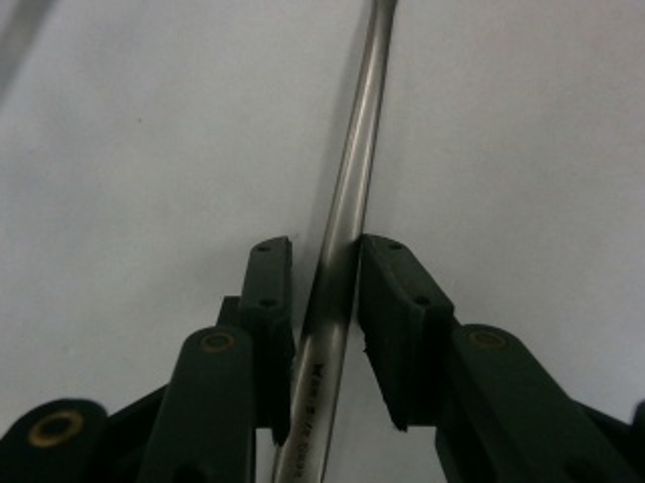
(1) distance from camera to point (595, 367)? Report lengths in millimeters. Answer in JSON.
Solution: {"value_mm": 118}
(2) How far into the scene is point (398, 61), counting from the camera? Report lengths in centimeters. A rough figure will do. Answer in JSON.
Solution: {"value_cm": 11}
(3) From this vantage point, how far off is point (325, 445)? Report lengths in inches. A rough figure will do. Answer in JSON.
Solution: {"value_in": 4}
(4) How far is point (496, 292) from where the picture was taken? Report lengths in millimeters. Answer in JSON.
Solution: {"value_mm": 114}
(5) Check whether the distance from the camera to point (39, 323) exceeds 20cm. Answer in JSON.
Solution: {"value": false}
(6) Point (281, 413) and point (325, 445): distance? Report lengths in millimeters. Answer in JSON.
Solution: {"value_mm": 43}
